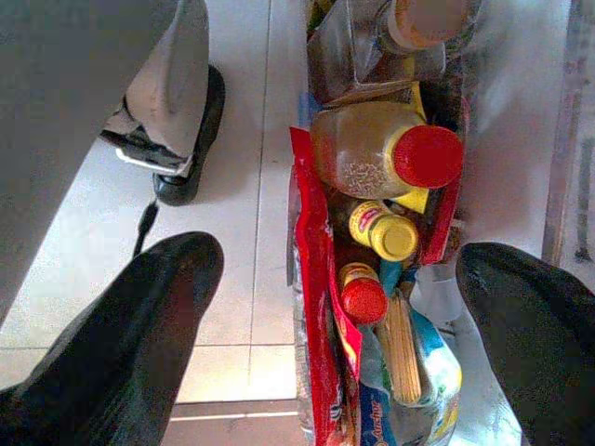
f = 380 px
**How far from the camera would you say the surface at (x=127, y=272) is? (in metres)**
Approximately 0.073 m

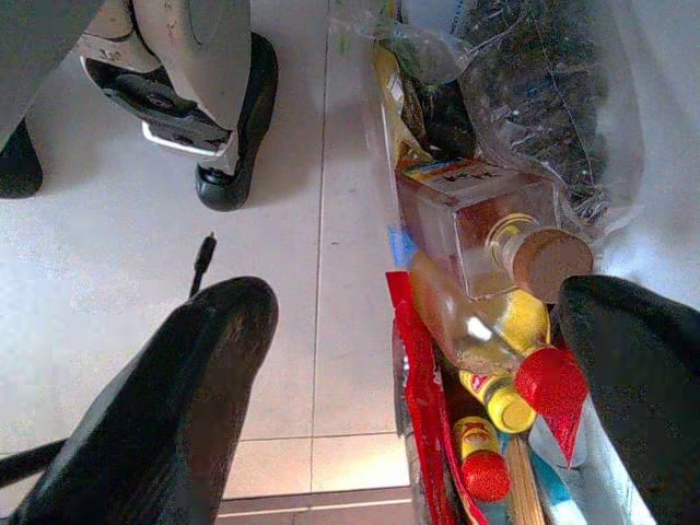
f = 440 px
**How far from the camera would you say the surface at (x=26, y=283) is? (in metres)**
Approximately 0.610 m

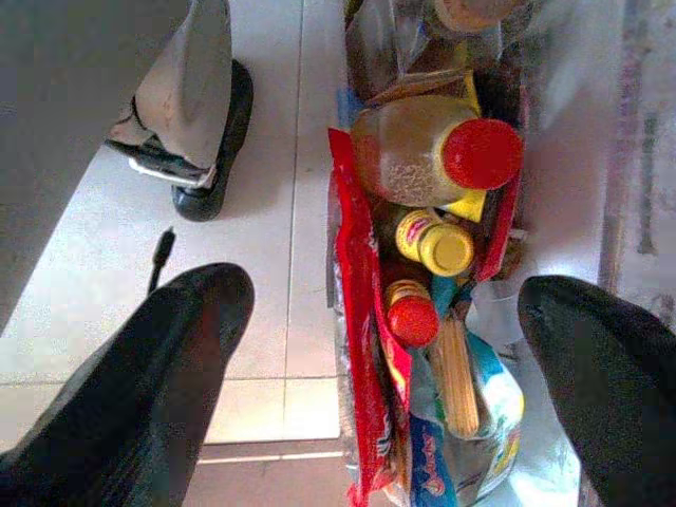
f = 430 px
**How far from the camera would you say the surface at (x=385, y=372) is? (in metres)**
Approximately 0.313 m

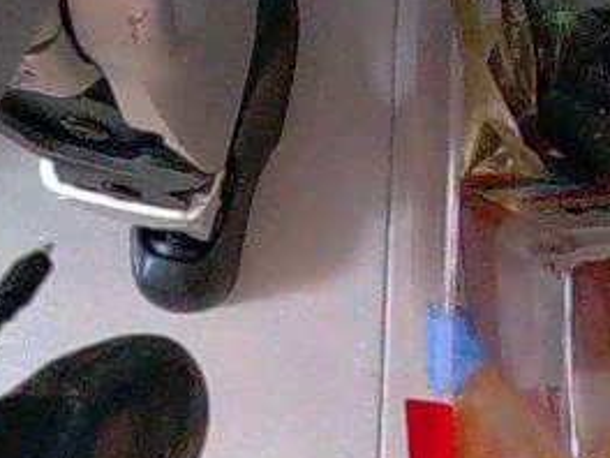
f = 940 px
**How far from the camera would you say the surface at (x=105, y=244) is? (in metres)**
Approximately 0.602 m

